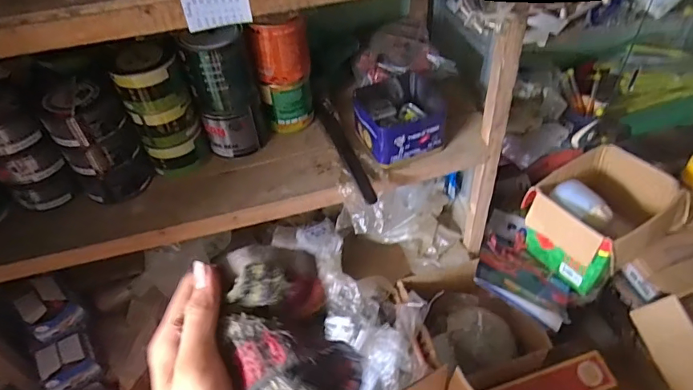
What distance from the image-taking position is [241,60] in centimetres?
76.7

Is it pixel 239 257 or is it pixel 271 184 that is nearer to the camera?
pixel 239 257

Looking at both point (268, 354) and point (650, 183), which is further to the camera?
point (650, 183)

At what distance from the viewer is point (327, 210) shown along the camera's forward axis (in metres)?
1.093

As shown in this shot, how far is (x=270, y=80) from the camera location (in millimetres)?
826

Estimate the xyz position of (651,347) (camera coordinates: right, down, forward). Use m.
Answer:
(0.627, 0.312, 0.947)

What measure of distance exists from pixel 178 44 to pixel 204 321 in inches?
21.39

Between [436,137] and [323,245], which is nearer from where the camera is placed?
[436,137]

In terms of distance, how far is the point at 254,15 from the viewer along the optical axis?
1.825 ft

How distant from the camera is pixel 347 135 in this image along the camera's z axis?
871mm

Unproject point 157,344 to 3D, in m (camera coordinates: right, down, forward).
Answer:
(-0.126, 0.100, 0.312)

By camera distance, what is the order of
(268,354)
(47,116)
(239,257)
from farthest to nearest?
(47,116) → (239,257) → (268,354)

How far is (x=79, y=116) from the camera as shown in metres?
0.679

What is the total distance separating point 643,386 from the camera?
106.9cm

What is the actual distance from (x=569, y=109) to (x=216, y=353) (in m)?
1.022

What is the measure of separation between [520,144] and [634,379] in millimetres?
623

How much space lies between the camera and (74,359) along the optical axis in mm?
891

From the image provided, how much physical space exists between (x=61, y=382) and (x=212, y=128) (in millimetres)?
565

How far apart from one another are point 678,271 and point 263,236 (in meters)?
0.945

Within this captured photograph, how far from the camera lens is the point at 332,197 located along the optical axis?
800mm

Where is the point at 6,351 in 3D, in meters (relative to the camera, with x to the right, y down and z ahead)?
(-0.622, 0.285, 0.855)

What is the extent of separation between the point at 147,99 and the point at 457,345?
794 millimetres

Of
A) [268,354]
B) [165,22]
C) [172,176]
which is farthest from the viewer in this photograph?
[172,176]
